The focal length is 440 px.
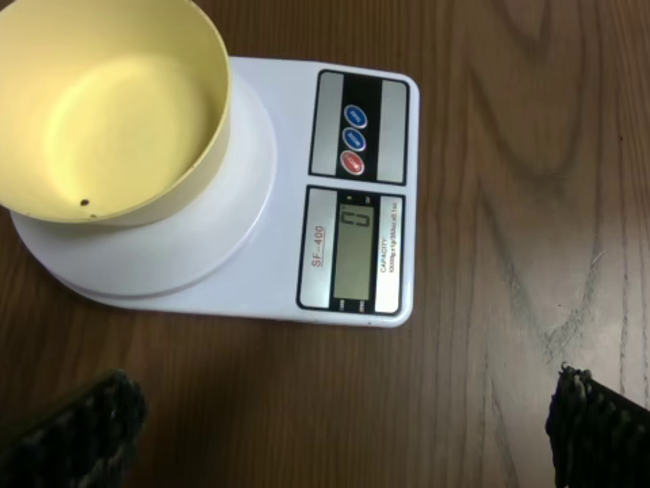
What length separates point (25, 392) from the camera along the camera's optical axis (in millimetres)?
249

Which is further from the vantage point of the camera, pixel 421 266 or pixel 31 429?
pixel 421 266

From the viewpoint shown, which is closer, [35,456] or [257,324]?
[35,456]

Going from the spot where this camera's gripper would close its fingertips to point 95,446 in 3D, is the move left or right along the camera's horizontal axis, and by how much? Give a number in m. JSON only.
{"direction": "left", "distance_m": 0.048}

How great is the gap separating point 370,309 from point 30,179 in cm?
17.8

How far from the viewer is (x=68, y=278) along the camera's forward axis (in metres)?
0.228

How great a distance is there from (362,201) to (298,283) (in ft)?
0.191

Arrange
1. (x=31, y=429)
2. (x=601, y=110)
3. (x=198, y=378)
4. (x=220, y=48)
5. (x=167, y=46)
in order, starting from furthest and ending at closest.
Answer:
(x=601, y=110), (x=198, y=378), (x=167, y=46), (x=220, y=48), (x=31, y=429)

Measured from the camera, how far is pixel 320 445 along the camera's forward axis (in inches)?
9.20

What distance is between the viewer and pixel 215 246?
0.225 meters

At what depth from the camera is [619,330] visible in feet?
0.781

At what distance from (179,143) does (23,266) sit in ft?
0.419

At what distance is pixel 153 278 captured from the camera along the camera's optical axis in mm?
223

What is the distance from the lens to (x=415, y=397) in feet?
0.776

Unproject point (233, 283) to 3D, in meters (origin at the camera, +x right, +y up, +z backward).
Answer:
(-0.047, -0.021, -0.233)

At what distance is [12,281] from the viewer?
0.265 m

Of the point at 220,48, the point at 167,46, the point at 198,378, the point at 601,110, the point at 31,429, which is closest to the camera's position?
the point at 31,429

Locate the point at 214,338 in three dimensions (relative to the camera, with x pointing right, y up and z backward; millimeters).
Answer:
(-61, -53, -250)

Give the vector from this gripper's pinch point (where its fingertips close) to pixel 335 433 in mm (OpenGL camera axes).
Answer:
(1, -67, -139)

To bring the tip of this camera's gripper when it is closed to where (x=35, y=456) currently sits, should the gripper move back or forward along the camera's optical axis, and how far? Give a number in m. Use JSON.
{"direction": "back", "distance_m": 0.025}

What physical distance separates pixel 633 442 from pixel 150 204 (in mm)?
182

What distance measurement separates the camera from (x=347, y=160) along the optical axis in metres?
0.251

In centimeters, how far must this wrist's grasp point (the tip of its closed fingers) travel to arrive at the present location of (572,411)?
4.8

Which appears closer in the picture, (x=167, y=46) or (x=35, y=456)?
(x=35, y=456)

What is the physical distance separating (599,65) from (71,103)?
31.9 cm

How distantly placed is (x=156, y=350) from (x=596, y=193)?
275 millimetres

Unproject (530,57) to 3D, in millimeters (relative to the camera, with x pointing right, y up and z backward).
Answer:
(136, 123, -282)
